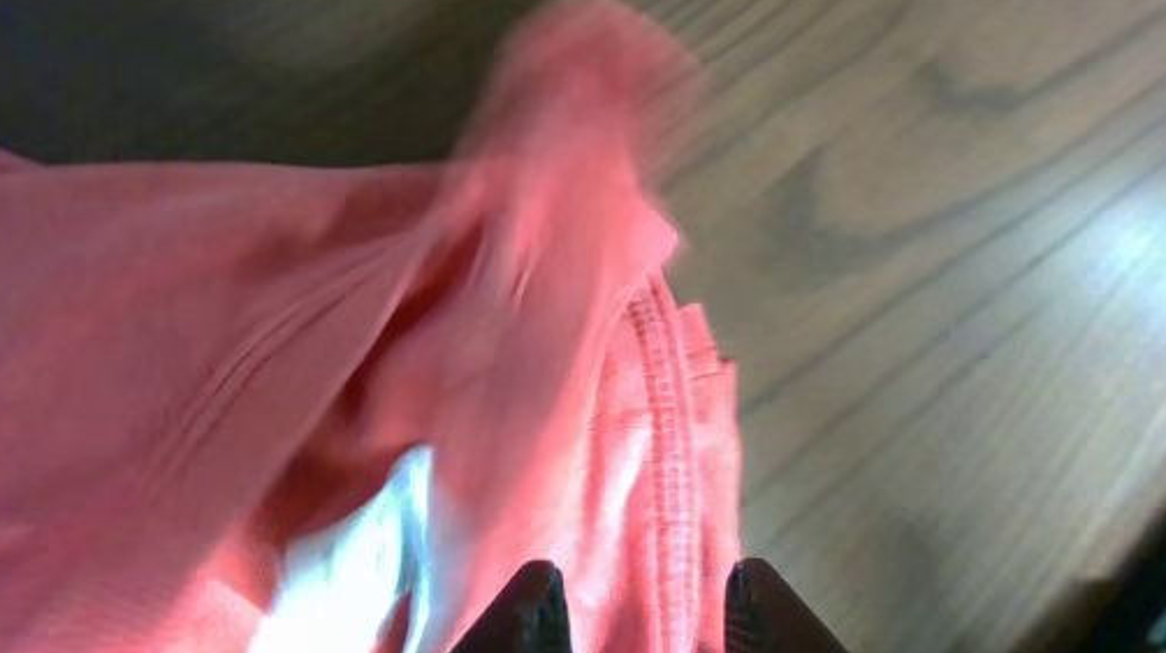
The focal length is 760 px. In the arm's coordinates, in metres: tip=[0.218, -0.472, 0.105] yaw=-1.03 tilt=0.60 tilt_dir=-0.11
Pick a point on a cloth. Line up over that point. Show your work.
Cloth: at (195, 332)
Where the gripper would land: (498, 479)
Gap right in the image ≈ -0.065 m
Gap up in the image ≈ 0.034 m
Image right, in the arm's axes = (cos(yaw), sin(yaw)) = (cos(-1.03), sin(-1.03)) = (0.515, -0.857)
Image up, in the arm's axes = (-sin(yaw), cos(yaw)) = (0.857, 0.515)
Move = gap right × image right + gap up × image up = -0.065 × (0.515, -0.857) + 0.034 × (0.857, 0.515) = (-0.004, 0.073) m
Goal = tip + move = (0.218, -0.472) + (-0.004, 0.073) = (0.214, -0.399) m
Length of the move = √((-0.004)² + 0.073²) = 0.073 m
Lined up to begin with (within 0.02 m)? 0.073 ≥ 0.02, so no
